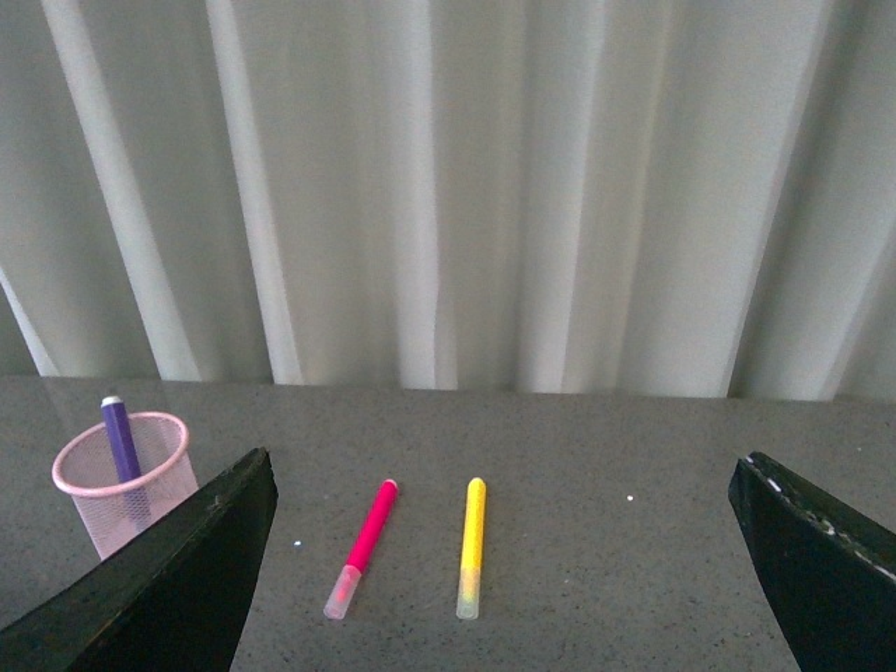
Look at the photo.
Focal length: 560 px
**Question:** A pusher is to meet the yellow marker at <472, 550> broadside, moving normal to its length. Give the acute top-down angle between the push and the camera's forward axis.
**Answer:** 84°

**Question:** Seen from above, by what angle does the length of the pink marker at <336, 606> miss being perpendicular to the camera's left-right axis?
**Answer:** 14°

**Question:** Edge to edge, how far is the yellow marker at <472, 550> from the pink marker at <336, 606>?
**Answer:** 62 mm

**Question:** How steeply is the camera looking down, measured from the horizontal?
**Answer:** 28°

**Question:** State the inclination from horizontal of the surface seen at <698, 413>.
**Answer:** 0°

